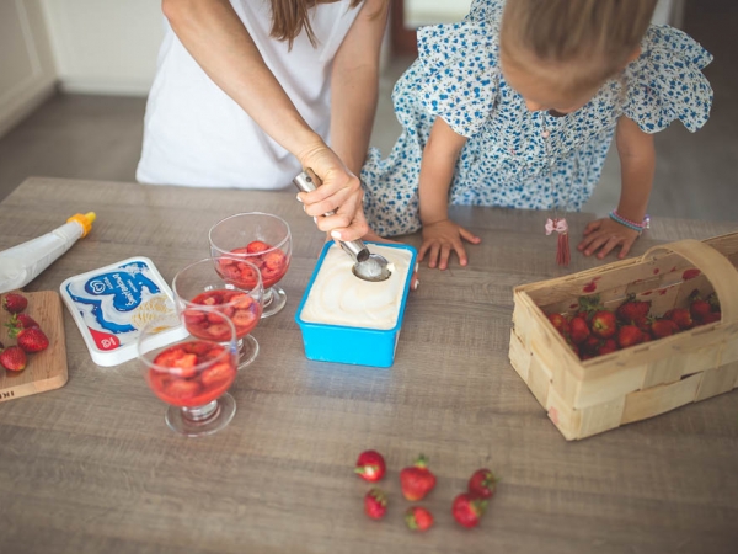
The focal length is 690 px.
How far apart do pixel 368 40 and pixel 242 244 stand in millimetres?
576

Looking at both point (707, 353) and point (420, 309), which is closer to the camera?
point (707, 353)

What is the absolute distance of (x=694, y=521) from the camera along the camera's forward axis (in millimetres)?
831

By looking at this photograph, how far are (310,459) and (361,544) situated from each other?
5.5 inches

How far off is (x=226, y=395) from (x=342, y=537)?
289mm

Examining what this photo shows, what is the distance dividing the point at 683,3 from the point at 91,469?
381cm

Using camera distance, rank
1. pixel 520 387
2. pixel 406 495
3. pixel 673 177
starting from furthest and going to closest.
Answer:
pixel 673 177 > pixel 520 387 > pixel 406 495

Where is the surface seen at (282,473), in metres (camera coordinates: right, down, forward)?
(-0.11, 0.25, 0.89)

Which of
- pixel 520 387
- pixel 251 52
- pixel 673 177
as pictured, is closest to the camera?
pixel 520 387

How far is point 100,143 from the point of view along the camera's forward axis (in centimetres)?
342

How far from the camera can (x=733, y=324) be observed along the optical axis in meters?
0.91

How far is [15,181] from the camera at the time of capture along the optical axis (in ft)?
10.1

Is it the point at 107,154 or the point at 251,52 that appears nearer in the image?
the point at 251,52

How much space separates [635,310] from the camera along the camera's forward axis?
102 centimetres

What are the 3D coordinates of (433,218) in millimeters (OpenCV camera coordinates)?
(127, -115, 1368)

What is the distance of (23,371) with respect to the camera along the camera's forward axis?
3.35ft

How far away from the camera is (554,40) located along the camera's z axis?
3.20 feet

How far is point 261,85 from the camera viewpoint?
1.20 m

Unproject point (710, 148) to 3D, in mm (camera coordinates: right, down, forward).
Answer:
(1615, -608, 3296)

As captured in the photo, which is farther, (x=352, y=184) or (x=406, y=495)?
(x=352, y=184)

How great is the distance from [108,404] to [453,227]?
69cm

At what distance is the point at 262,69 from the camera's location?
1203mm

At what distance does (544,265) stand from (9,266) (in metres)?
0.94
